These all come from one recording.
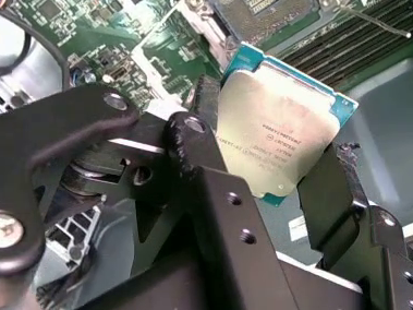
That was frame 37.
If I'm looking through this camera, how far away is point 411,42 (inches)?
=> The camera is 11.2 inches from point 411,42.
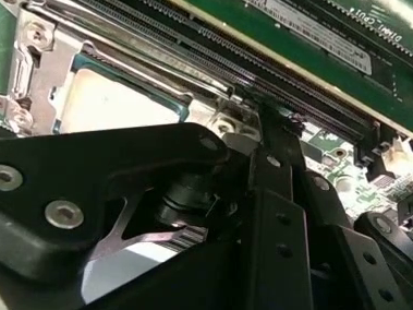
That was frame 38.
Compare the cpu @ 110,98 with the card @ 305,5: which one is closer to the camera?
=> The card, I think.
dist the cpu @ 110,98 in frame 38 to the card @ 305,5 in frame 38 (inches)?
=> Roughly 3.0 inches in a straight line.
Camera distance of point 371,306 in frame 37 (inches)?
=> About 3.4 inches.
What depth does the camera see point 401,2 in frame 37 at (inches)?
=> I'd say 10.6 inches.
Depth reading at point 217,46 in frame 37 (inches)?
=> Roughly 11.4 inches from the viewpoint.
